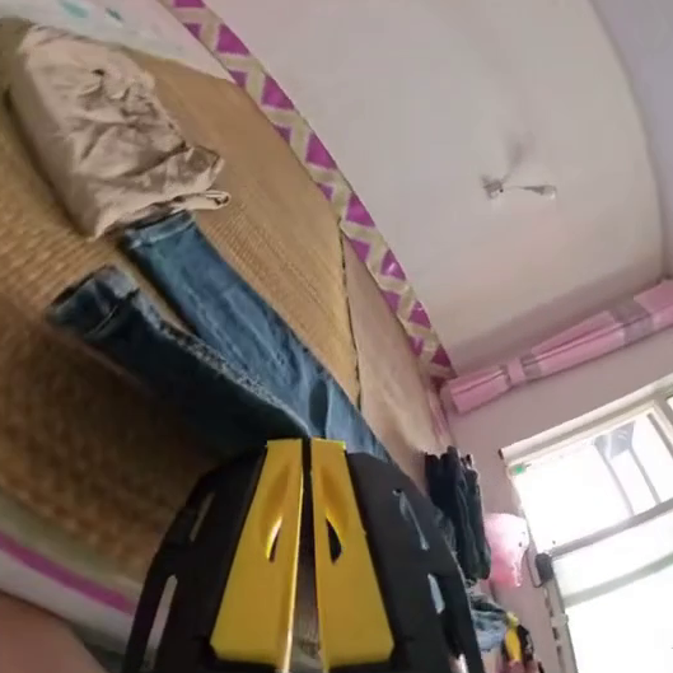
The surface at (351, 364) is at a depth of 1.09 m.
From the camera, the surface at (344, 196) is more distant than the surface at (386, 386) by 1.19 m.
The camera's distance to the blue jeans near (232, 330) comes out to 0.56 m.
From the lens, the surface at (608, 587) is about 1.63 m away.
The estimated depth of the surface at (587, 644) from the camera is 1.41 m.
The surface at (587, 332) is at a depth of 2.85 m.
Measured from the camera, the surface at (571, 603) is 1.68 m away.
